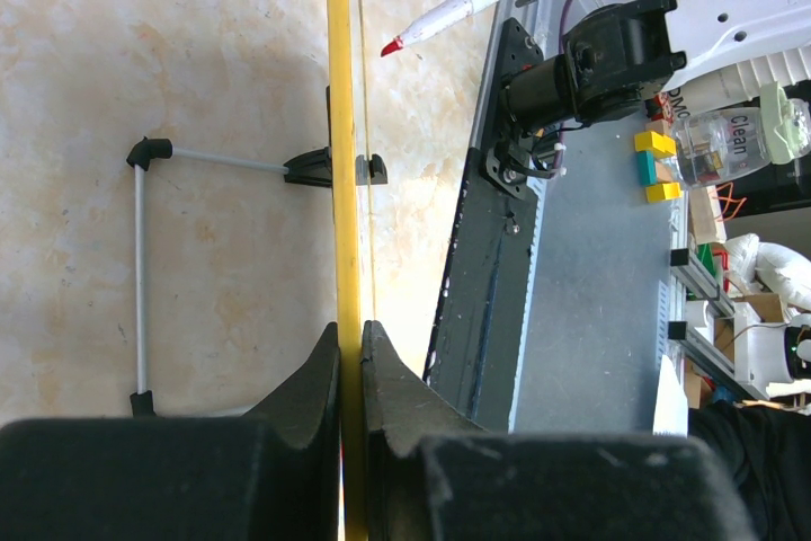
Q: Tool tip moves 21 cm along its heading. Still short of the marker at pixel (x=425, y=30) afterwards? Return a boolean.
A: False
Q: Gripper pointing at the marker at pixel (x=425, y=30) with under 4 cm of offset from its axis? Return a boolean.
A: False
